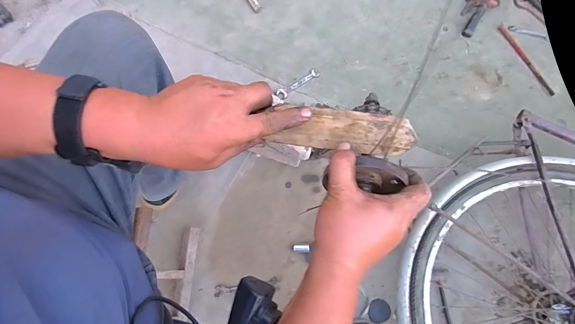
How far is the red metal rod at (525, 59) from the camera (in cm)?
99.1
